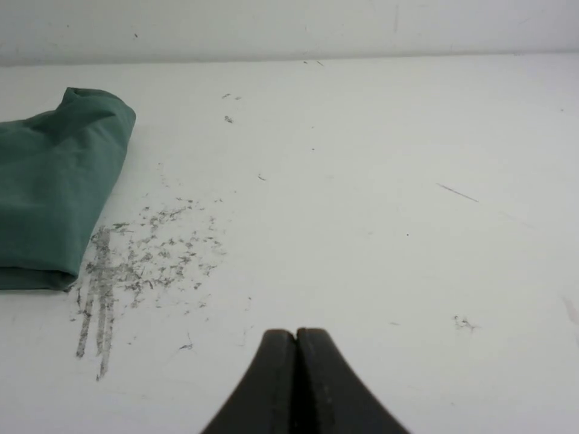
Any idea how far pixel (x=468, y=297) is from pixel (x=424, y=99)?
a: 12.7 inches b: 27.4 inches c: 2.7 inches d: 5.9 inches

a

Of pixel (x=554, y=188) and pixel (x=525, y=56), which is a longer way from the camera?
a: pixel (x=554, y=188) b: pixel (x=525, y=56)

b

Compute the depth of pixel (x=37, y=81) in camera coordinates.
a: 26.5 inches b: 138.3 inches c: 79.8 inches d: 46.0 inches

a

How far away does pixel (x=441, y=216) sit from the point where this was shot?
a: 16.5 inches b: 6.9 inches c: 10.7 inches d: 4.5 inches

a

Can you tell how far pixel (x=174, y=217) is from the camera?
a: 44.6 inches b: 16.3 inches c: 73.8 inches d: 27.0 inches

b

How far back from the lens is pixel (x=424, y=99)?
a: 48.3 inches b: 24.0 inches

b

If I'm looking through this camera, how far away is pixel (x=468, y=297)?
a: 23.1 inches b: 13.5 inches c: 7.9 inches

b

